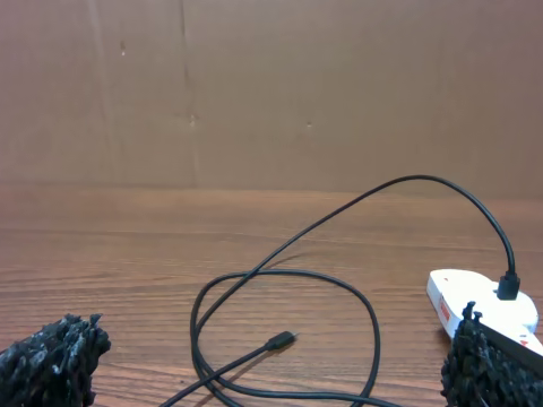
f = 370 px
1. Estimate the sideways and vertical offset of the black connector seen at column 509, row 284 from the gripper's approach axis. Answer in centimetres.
18.4 cm right; 10.8 cm down.
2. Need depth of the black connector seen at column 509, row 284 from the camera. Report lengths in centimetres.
Around 28.8 cm.
